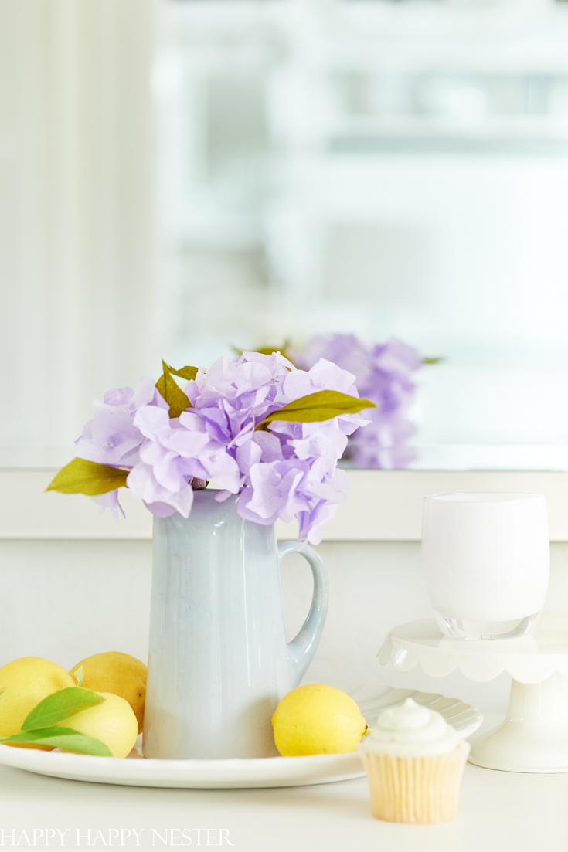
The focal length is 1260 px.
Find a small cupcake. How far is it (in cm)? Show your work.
Pixel: (413, 765)
Edge pixels: (406, 697), (421, 822)
Span in the image = √((421 - 406)² + (822 - 697)²) = 126 px
Real span ≈ 7.8 cm
Depth = focal length · real span / span in the image = 1260 · 7.8 / 126 = 78.0 cm
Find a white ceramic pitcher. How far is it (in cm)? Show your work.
Pixel: (220, 633)
Edge pixels: (212, 755), (230, 497)
Span in the image = √((230 - 212)² + (755 - 497)²) = 259 px
Real span ≈ 18.2 cm
Depth = focal length · real span / span in the image = 1260 · 18.2 / 259 = 88.5 cm
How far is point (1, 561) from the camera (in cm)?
111.5
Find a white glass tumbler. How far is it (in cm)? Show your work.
Pixel: (485, 561)
Edge pixels: (484, 493), (488, 638)
Span in the image = √((488 - 484)² + (638 - 493)²) = 145 px
Real span ≈ 10.3 cm
Depth = focal length · real span / span in the image = 1260 · 10.3 / 145 = 89.5 cm
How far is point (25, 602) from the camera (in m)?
1.117
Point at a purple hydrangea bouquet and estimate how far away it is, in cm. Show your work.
Pixel: (224, 441)
Edge pixels: (56, 477), (368, 421)
Span in the image = √((368 - 56)² + (477 - 421)²) = 317 px
Real span ≈ 21.5 cm
Depth = focal length · real span / span in the image = 1260 · 21.5 / 317 = 85.5 cm
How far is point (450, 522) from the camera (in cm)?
89.0
